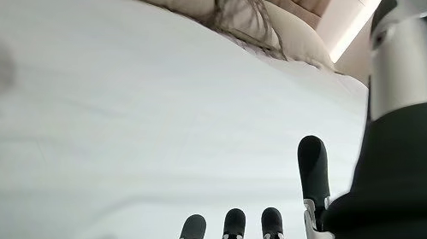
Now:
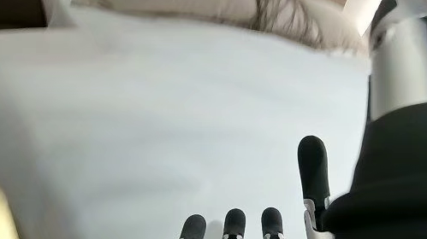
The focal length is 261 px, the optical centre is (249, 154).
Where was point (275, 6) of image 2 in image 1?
[233, 5]
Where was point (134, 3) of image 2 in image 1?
out of view
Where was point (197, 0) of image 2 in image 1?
out of view
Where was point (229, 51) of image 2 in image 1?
[126, 17]
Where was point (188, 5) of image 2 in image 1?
out of view
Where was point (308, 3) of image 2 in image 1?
[272, 13]
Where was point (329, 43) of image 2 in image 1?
[288, 54]
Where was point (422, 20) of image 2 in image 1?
on the gripper
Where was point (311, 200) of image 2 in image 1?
on the gripper
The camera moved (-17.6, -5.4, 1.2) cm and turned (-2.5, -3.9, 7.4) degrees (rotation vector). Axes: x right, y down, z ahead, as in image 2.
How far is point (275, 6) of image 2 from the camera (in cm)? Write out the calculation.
Same point in image 1: (233, 5)
Lens distortion: small
Without the rotation = (233, 5) rotated by (2.5, 3.9, -7.4) degrees = (230, -8)
Parallax in x = 230 - 275 = -45 px
Pixels from centre = 230 - 249 = -19 px
Depth = (focal length * move right - pixels from centre * move ahead) / parallax = (261 * (-17.6) - (-19) * 1.2) / (-45) = (-4593.6 - (-22.8)) / (-45) = -4570.8 / (-45) = 101.6 cm
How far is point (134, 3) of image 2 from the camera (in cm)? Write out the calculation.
Same point in image 1: out of view, so can't triangulate
Estimated depth: about 67.5 cm
